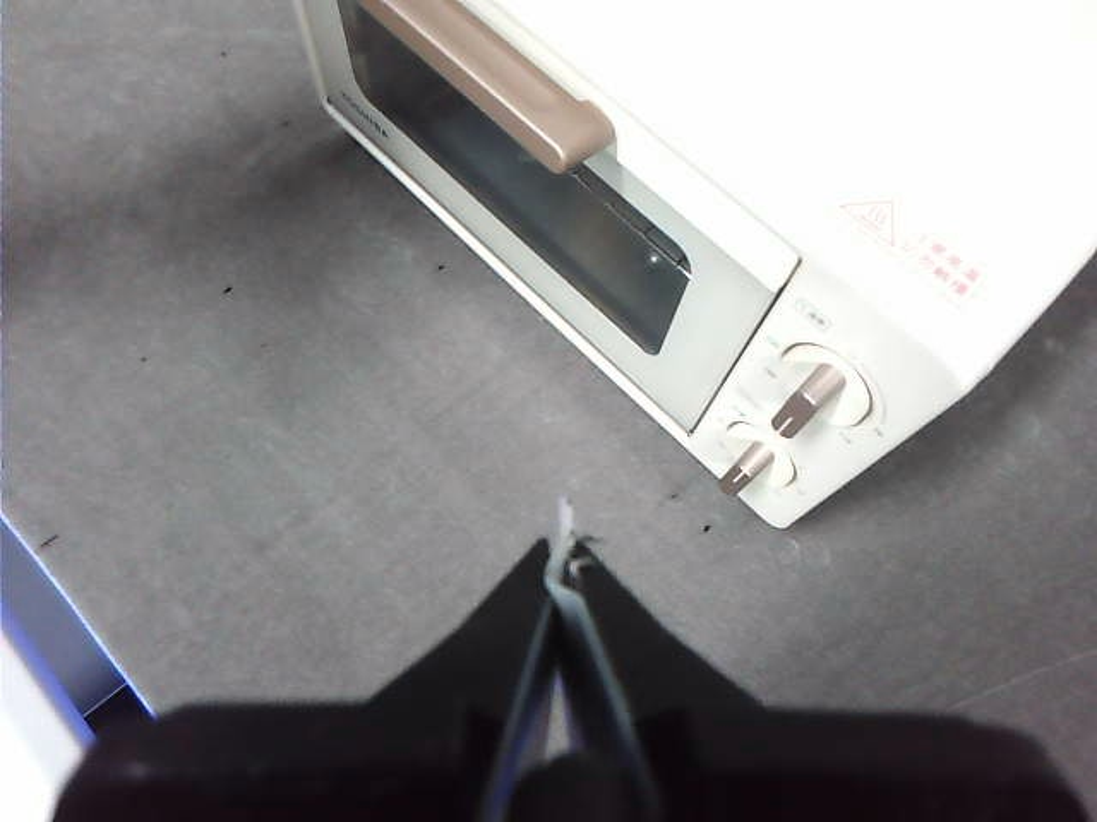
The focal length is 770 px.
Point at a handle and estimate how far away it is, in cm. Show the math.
Location: (561, 129)
Edges: (464, 95), (508, 45)
Size in pixels = √((508 − 464)² + (95 − 45)²) = 67 px
Real size ≈ 2.4 cm
Depth = focal length × real size / size in pixels = 770 × 2.4 / 67 = 27.6 cm
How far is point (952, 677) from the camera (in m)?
0.394
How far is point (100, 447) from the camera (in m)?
0.399
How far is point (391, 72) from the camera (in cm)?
38.5
